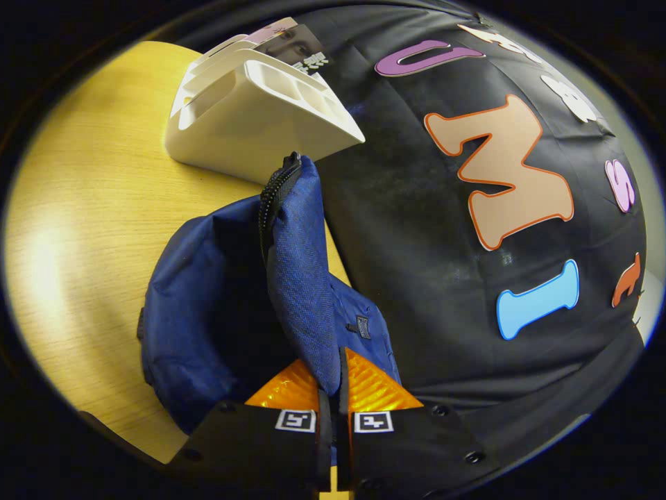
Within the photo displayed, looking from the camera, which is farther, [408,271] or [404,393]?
[408,271]

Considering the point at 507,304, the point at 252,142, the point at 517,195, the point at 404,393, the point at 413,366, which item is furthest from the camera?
the point at 413,366

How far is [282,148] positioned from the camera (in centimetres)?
25.3

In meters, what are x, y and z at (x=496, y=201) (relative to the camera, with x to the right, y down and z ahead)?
(0.354, -0.124, 0.375)

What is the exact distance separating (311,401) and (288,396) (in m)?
0.011

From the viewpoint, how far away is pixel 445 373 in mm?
490

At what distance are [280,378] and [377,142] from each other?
1.805ft

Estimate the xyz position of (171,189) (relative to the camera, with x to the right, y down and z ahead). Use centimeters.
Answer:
(-16.9, -7.3, 17.9)

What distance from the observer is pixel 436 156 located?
419mm

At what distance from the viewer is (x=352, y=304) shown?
1.162 feet

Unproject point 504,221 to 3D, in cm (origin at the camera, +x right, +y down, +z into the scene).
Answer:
(37.5, -7.4, 37.8)

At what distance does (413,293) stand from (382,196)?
0.882 ft

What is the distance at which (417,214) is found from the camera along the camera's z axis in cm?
46.4

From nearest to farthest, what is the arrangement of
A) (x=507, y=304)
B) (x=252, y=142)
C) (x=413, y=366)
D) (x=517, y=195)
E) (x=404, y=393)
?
(x=404, y=393)
(x=252, y=142)
(x=517, y=195)
(x=507, y=304)
(x=413, y=366)

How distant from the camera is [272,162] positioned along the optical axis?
0.280 m

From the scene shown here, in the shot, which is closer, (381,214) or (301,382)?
(301,382)

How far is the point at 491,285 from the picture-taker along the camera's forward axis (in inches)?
16.39

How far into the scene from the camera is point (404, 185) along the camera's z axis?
466 mm

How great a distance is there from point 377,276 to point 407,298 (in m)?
0.097

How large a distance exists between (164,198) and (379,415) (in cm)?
25.0

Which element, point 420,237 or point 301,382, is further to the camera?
point 420,237

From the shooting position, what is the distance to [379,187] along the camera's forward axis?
1.610ft

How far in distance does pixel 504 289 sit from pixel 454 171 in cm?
33.3
